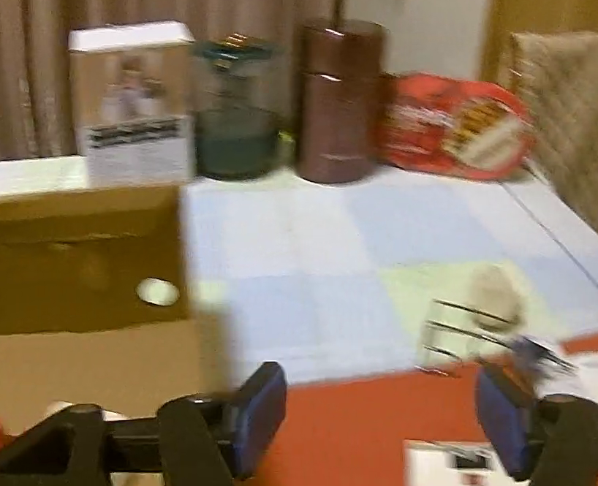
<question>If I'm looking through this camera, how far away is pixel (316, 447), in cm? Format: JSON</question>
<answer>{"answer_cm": 35}</answer>
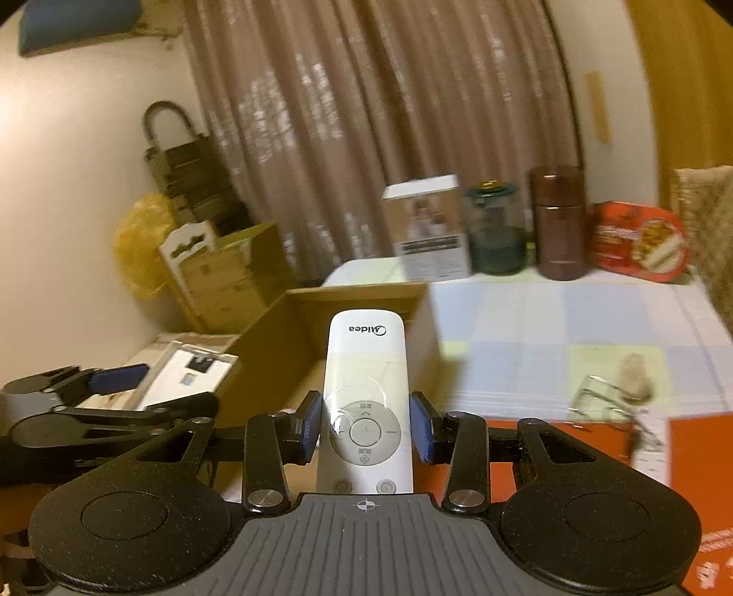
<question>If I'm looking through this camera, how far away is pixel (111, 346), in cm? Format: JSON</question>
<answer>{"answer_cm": 133}</answer>
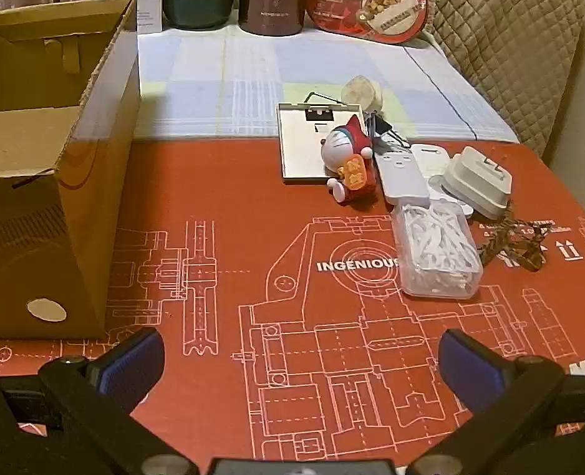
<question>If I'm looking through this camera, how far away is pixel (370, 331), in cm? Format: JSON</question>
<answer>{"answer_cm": 31}</answer>
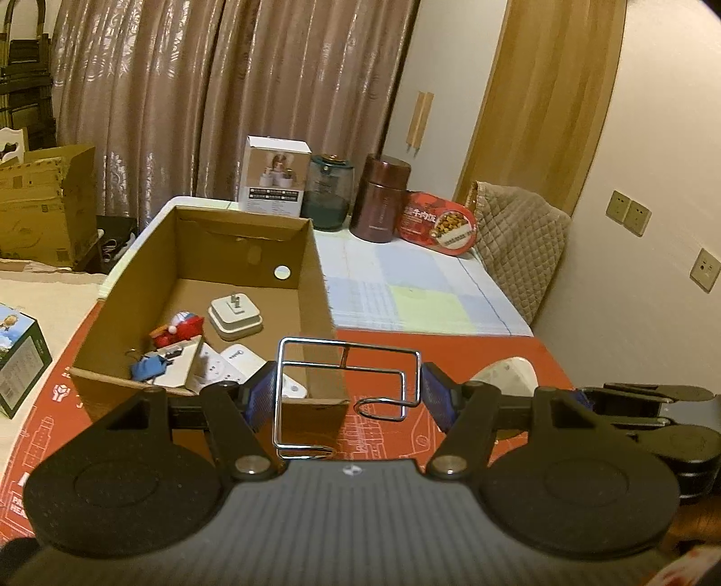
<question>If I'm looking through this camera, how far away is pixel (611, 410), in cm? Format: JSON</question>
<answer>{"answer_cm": 15}</answer>
